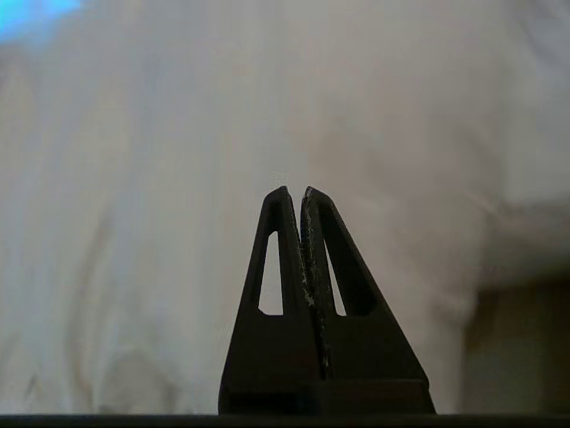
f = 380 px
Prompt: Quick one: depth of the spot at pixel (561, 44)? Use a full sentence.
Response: In this image, the depth of the spot at pixel (561, 44) is roughly 12.1in.

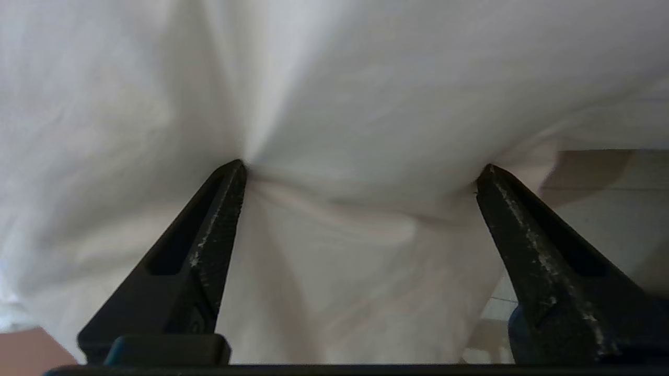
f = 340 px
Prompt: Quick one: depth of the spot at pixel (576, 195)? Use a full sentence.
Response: In this image, the depth of the spot at pixel (576, 195) is roughly 21.2in.

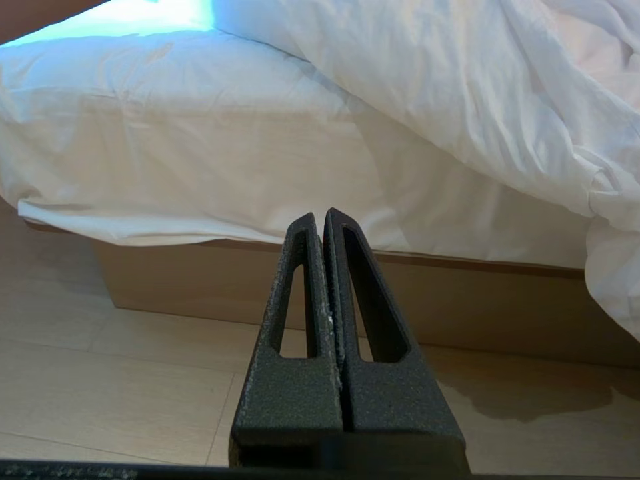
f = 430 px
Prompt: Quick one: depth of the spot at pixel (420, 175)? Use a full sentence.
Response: In this image, the depth of the spot at pixel (420, 175) is roughly 24.6in.

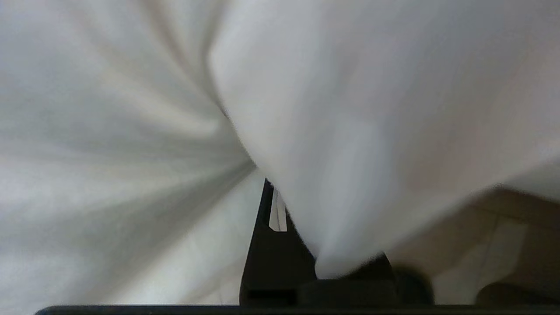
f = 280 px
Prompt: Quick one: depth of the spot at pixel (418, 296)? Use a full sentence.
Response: In this image, the depth of the spot at pixel (418, 296) is roughly 22.1in.

